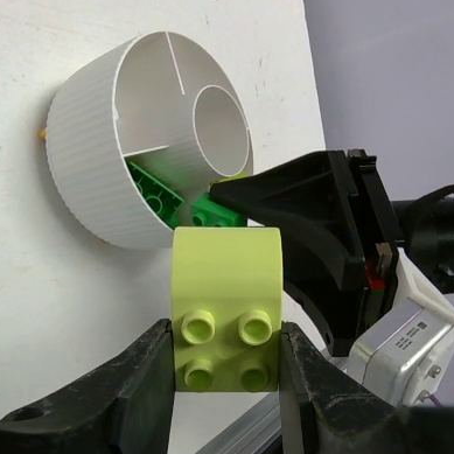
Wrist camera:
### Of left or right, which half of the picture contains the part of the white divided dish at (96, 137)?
Left.

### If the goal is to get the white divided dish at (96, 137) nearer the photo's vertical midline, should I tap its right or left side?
Left.

